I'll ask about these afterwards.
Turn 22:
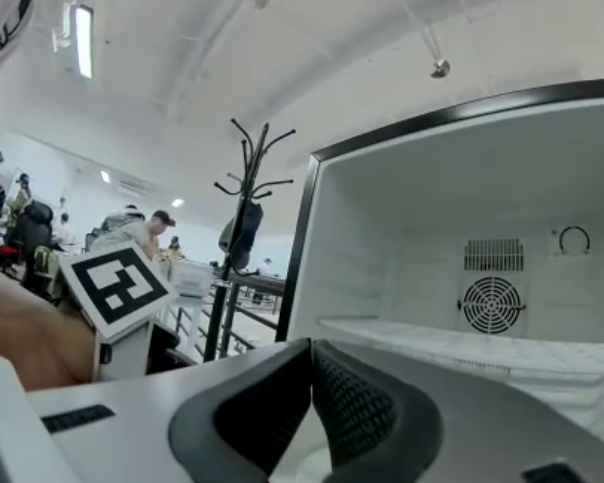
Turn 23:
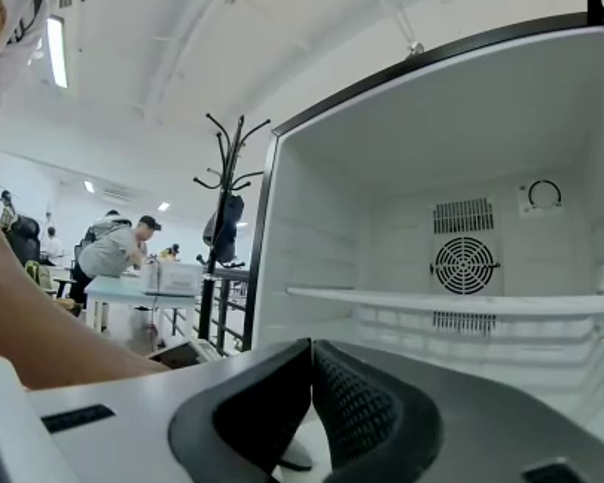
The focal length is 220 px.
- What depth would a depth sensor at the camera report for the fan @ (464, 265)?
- approx. 28.6 cm
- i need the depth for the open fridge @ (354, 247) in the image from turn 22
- approx. 32.5 cm
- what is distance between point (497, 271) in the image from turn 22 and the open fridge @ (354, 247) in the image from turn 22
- approx. 22.3 cm
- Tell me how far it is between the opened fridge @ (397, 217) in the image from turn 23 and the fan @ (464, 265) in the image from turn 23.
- approx. 13.6 cm
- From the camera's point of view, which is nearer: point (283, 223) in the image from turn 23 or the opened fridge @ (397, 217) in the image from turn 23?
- point (283, 223) in the image from turn 23
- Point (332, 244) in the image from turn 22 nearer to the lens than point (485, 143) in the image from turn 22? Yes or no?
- no
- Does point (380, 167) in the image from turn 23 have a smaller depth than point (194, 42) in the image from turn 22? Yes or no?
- yes
